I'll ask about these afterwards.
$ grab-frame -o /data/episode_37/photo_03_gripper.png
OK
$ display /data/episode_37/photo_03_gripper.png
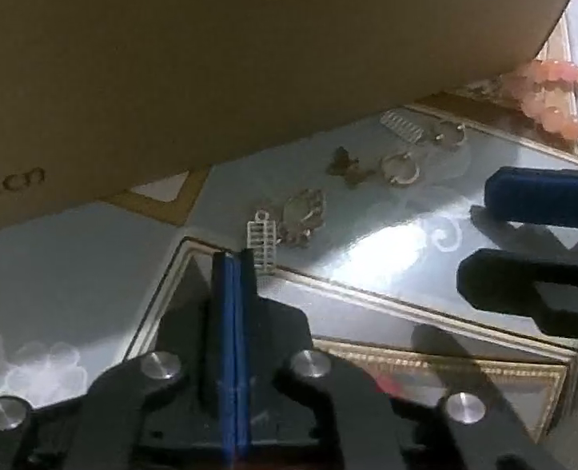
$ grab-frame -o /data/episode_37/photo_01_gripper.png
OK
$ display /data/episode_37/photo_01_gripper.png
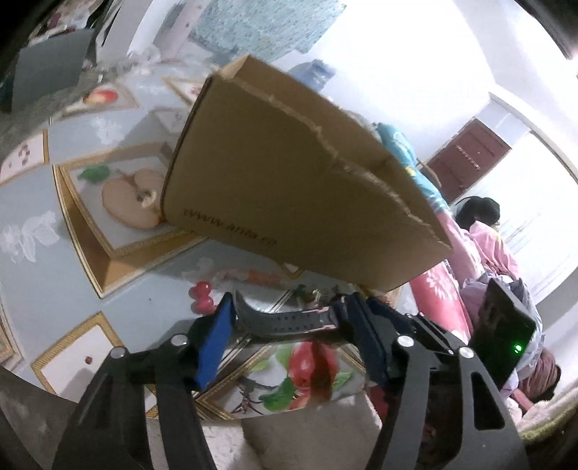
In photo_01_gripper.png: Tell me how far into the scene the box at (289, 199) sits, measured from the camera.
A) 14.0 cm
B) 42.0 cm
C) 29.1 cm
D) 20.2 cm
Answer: A
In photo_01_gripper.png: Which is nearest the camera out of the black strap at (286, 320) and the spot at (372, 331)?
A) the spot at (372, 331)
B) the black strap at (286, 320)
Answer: A
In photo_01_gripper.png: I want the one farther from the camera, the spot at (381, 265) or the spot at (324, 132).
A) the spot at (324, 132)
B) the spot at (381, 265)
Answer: A
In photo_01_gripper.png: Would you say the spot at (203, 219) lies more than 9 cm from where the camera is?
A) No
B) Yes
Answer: B
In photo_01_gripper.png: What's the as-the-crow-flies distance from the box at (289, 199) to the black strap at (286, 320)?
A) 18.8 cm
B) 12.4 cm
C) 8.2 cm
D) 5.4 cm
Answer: C
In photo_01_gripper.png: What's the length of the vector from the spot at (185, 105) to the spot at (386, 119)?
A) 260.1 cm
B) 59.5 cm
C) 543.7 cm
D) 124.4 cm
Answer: A
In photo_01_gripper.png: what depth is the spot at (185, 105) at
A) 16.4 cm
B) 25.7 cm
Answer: B
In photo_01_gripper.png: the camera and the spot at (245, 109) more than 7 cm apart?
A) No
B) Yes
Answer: B
